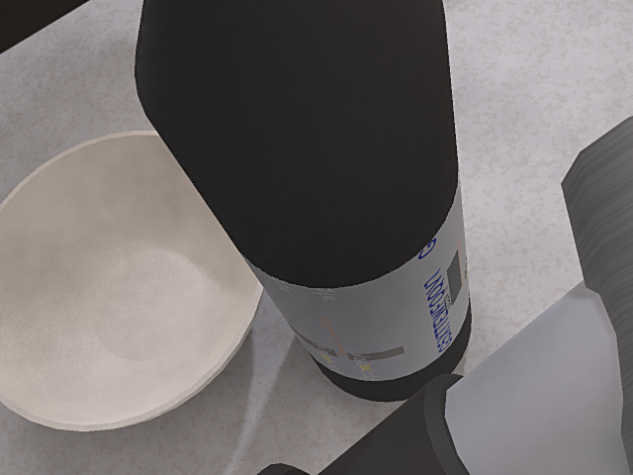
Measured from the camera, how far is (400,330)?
321mm

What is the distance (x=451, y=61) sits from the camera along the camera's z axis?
0.493 meters

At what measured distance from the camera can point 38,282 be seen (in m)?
0.460

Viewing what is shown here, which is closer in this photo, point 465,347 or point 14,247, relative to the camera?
point 465,347

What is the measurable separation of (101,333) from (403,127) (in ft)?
0.973

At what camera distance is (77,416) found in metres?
0.404

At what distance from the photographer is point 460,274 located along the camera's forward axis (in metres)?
0.334

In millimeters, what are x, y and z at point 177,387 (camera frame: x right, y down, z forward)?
(-71, 77, 418)

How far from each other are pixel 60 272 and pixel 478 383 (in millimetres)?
325

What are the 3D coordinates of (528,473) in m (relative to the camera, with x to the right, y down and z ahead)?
(0.048, 0.054, 0.186)

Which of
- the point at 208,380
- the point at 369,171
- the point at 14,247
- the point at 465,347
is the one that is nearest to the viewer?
the point at 369,171

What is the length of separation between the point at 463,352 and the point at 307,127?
242 millimetres

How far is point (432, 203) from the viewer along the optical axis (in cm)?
25.7

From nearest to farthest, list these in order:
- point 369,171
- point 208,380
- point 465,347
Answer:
point 369,171 < point 208,380 < point 465,347

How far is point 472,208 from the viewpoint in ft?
1.470

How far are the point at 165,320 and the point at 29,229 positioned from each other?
3.67 inches

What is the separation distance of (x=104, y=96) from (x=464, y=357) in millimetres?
291

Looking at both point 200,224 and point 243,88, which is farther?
point 200,224

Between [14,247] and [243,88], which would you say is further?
[14,247]

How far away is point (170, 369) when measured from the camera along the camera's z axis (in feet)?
1.432

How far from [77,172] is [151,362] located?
116mm

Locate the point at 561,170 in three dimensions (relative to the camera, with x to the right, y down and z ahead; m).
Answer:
(0.134, -0.037, 0.447)

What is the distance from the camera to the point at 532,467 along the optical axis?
185 millimetres
